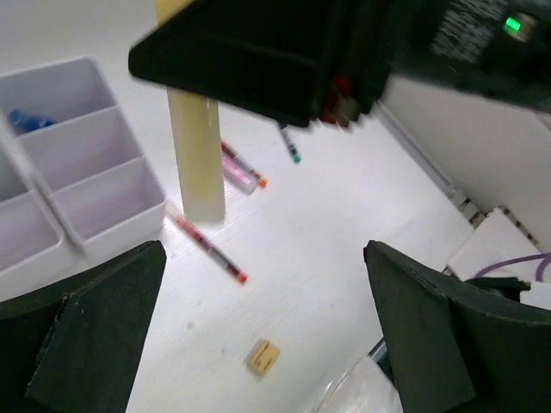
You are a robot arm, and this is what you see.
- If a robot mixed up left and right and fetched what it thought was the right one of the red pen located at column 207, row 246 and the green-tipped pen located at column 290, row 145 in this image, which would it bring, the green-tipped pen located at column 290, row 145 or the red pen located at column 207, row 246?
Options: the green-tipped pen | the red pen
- the red pen
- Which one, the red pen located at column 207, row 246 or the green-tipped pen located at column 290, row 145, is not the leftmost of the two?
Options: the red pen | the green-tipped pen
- the green-tipped pen
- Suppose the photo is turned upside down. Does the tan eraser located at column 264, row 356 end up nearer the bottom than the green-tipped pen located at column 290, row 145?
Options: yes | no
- no
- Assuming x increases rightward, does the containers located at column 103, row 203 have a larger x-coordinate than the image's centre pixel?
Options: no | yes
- no
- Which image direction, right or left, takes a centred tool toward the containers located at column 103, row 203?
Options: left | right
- left
